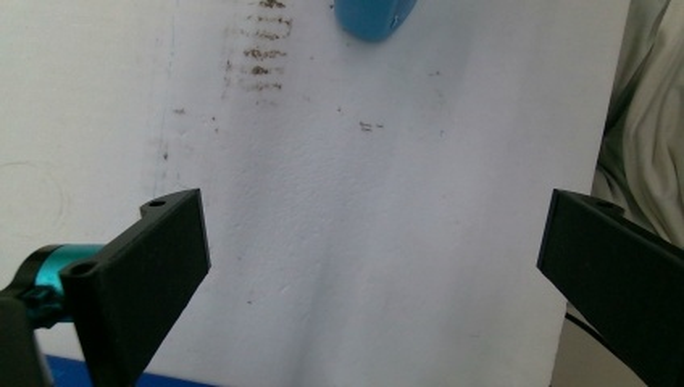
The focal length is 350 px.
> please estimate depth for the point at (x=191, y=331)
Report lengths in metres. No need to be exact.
0.24
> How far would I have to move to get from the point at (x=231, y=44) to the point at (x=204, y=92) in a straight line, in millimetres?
37
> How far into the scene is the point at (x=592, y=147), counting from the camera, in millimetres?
240
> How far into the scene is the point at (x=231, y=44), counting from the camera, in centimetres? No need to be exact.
23
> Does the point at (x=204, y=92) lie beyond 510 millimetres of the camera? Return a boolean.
False
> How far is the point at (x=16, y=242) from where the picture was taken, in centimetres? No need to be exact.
24
